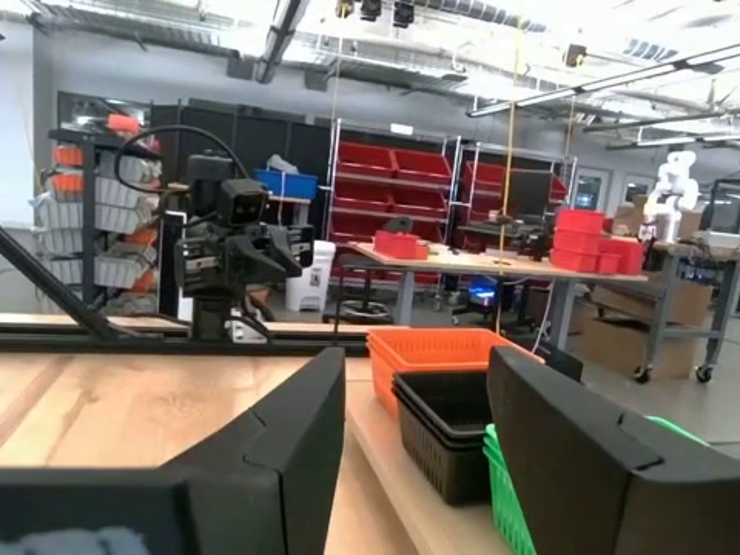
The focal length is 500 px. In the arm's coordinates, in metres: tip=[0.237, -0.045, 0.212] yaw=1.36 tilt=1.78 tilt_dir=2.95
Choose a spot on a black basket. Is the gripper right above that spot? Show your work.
Black basket: at (443, 440)
Where the gripper would land: below the picture
Gap right in the picture ~ 0.054 m
Gap up in the picture ~ 0.215 m
Picture right, in the arm's axes = (cos(yaw), sin(yaw)) = (cos(1.36), sin(1.36)) = (0.209, 0.978)
Picture up, in the arm's axes = (-sin(yaw), cos(yaw)) = (-0.978, 0.209)
Move = gap right * picture right + gap up * picture up = 0.054 * (0.209, 0.978) + 0.215 * (-0.978, 0.209) = (-0.199, 0.098) m
New position = tip + move = (0.237, -0.045) + (-0.199, 0.098) = (0.038, 0.053) m
Length of the move = sqrt((-0.199)**2 + 0.098**2) = 0.222 m
Lined up (within 0.02 m)? 0.222 >= 0.02, so no
